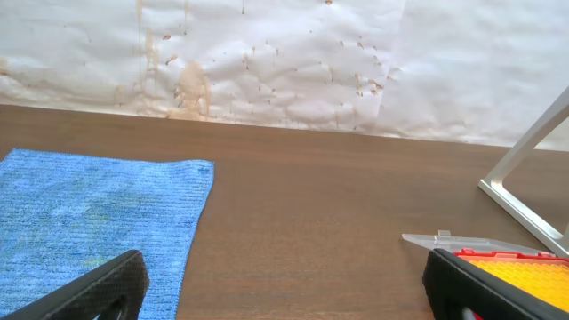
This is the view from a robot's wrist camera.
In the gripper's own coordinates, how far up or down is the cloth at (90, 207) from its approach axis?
down by 12.9 cm

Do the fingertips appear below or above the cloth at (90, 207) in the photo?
below

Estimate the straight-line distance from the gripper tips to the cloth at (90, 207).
33.5 cm

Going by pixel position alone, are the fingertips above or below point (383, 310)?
above

